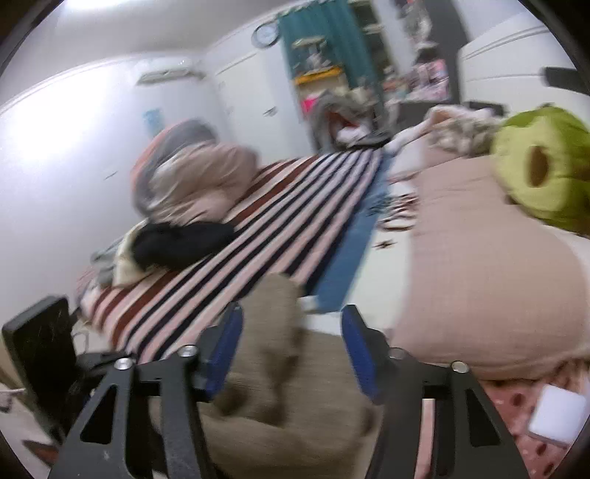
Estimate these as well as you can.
Question: How far away does the rolled duvet @ (x=192, y=177) sit from the point where this was shot? A rough figure will do.
Answer: 80 centimeters

Question: What distance separates the surface at (x=255, y=68) from the camera? A rough figure will do.
Answer: 259 centimeters

Question: Pick the nearer of the striped bedspread @ (x=258, y=236) and the surface at (x=309, y=336).
Answer: the surface at (x=309, y=336)

Question: For this image, determine the depth of the surface at (x=376, y=142). A rough figure will do.
Answer: 167 centimeters

Question: Report the point-to-point distance between the surface at (x=447, y=113) and the surface at (x=186, y=108). A rough figure will do.
Answer: 331 centimeters

